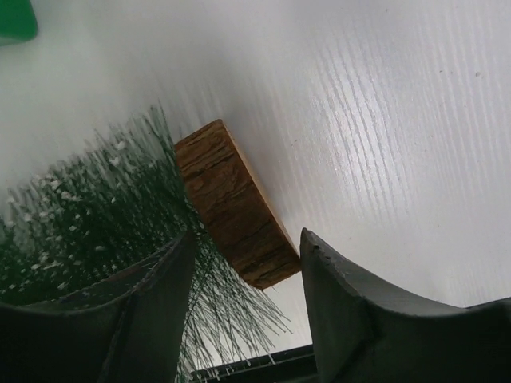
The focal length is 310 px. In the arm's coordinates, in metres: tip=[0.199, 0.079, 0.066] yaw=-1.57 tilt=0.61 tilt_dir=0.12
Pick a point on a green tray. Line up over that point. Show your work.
Green tray: pixel (18, 24)
Spot straight below the gripper: (247, 236)
Offset right in the picture ≈ -0.124 m
Offset up in the picture ≈ 0.101 m
Picture right, in the arm's axes = (cos(yaw), sin(yaw)) = (cos(-1.57), sin(-1.57)) = (0.001, -1.000)
Picture up, in the arm's axes = (-sin(yaw), cos(yaw)) = (1.000, 0.001)
Move = offset right × picture right + offset up × picture up = -0.124 × (0.001, -1.000) + 0.101 × (1.000, 0.001) = (0.101, 0.124) m
Goal = tip + move = (0.199, 0.079) + (0.101, 0.124) = (0.300, 0.203) m
Distance to move = √(0.101² + 0.124²) = 0.160 m
Lined up already (within 0.02 m)? 0.160 ≥ 0.02, so no
